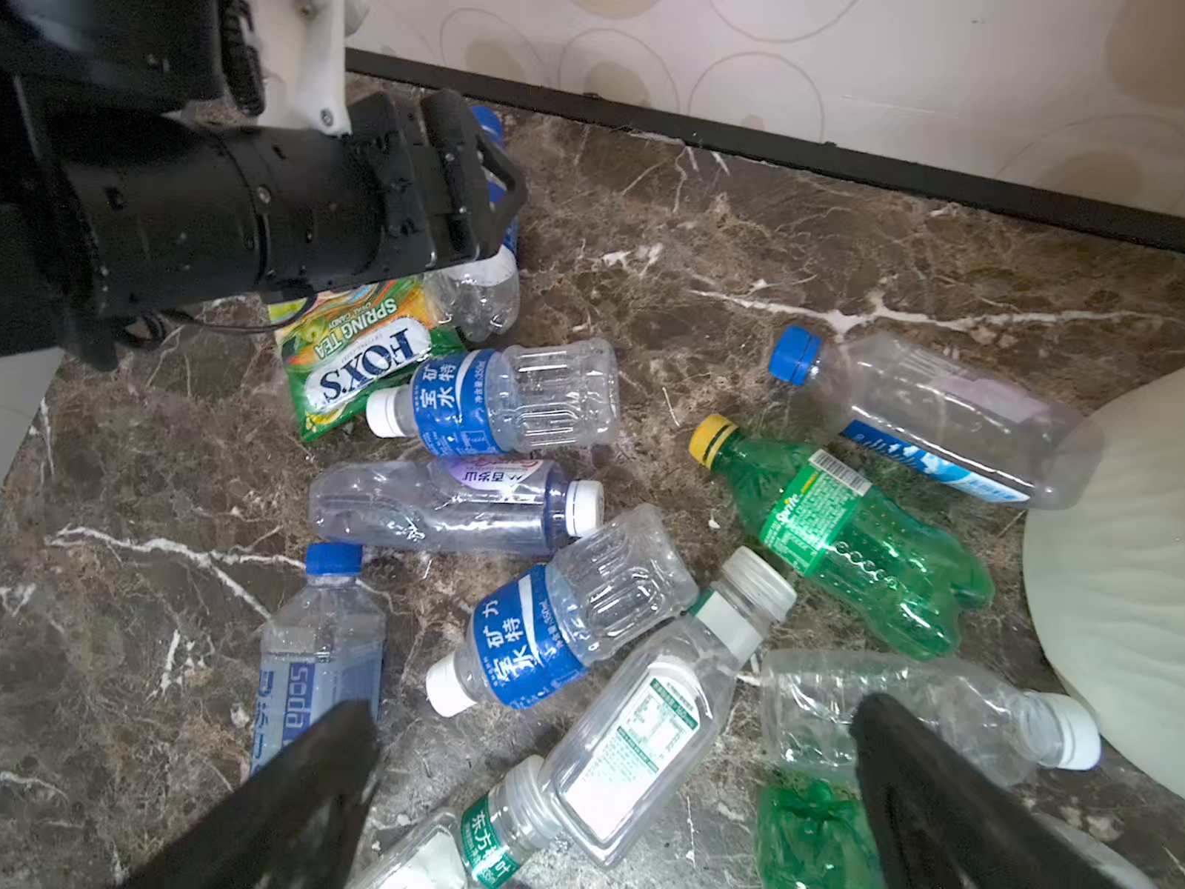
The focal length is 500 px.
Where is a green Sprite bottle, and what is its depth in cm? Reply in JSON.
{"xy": [850, 539], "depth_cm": 24.7}
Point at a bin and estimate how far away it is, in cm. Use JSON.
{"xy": [1172, 576], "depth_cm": 18.8}
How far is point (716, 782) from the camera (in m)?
0.292
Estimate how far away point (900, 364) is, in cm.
26.6
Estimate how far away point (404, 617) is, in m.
0.341
